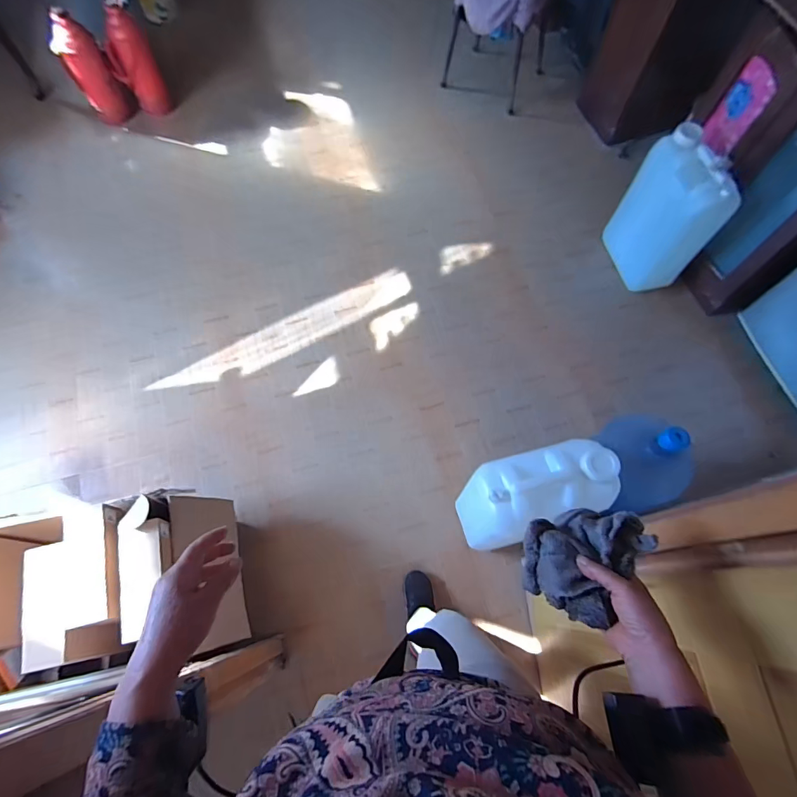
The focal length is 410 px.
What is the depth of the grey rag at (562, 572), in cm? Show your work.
Edge pixels: (523, 547), (656, 547)
Actual size ~ 16.5 cm
Apparent size = 656 - 523 = 133 px
Depth = focal length * actual size / apparent size = 410 * 16.5 / 133 = 50.9 cm
